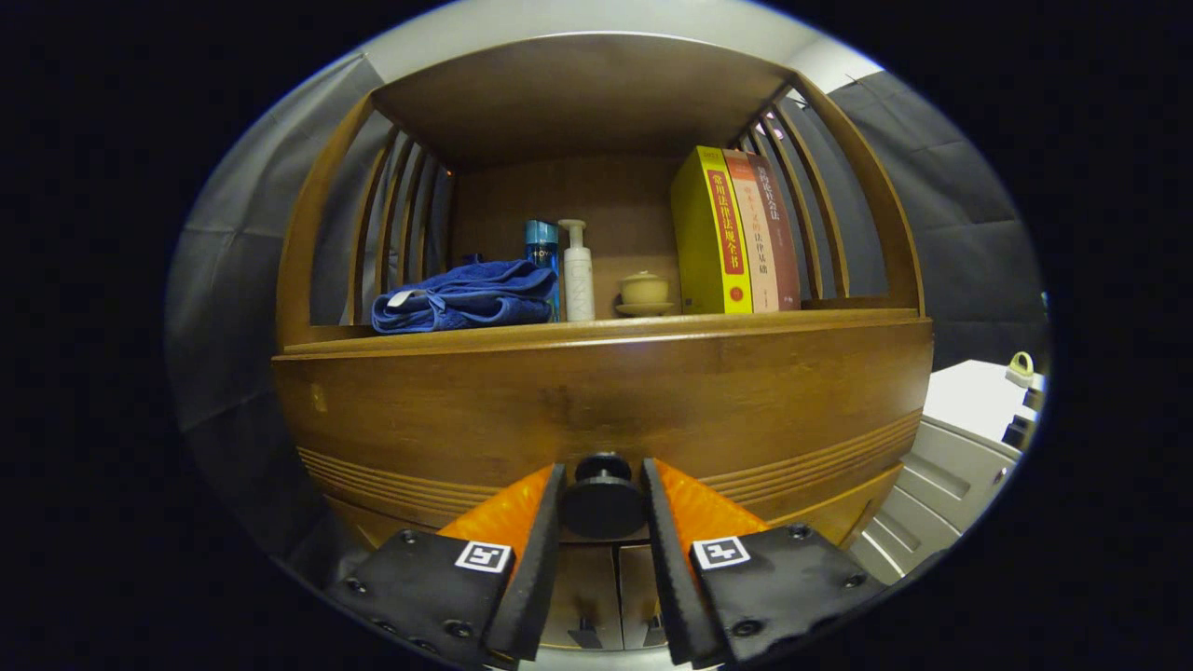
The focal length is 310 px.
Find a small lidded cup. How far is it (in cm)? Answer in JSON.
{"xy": [644, 291], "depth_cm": 43.0}
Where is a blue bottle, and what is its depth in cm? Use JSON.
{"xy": [541, 244], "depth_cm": 43.0}
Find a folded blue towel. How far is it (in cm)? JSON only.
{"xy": [466, 296], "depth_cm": 23.8}
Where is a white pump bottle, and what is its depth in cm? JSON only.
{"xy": [578, 275], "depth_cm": 46.1}
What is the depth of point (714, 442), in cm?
15.6
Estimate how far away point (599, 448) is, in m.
0.154
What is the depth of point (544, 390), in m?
0.152
